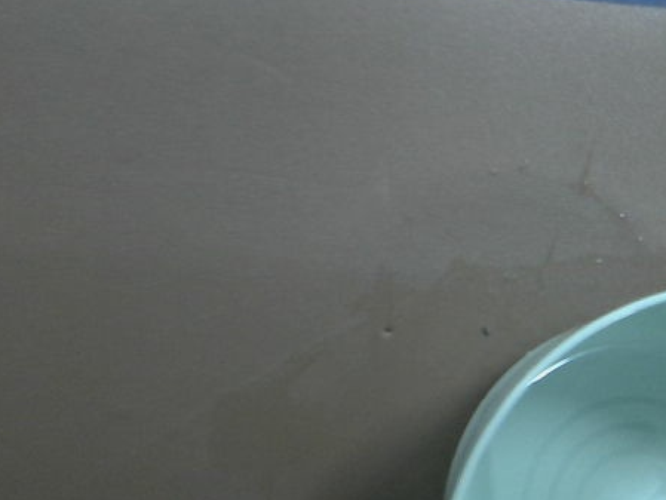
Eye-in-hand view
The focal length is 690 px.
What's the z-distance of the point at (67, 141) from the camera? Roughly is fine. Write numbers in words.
Seventeen centimetres.
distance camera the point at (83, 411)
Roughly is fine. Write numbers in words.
Seventeen centimetres.
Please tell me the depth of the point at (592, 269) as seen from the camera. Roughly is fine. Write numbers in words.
Eighteen centimetres.
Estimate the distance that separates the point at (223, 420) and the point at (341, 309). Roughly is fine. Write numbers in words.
Four centimetres.
